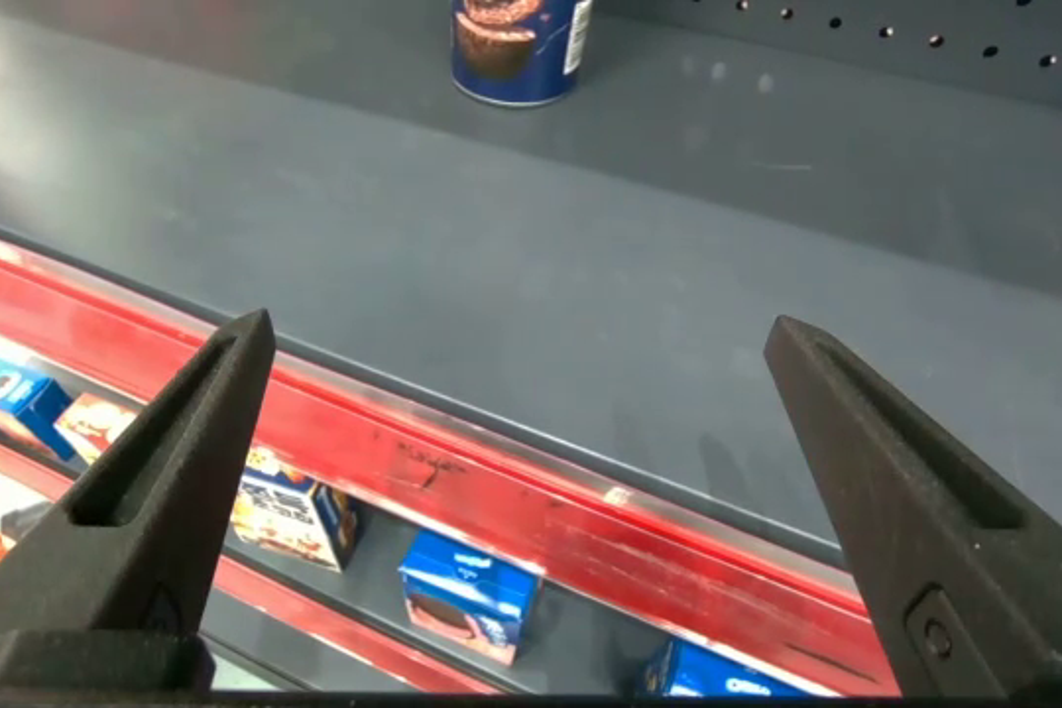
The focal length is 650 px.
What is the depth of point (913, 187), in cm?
31.4
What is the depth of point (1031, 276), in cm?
28.1
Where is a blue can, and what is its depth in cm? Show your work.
Location: (518, 38)
Edge pixels: (453, 53), (581, 53)
Size in pixels = 581 - 453 = 128 px
Physical size ≈ 6.6 cm
Distance = focal length * physical size / size in pixels = 650 * 6.6 / 128 = 33.5 cm
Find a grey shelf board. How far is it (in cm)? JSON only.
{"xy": [549, 258], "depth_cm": 27.6}
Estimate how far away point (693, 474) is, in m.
0.22
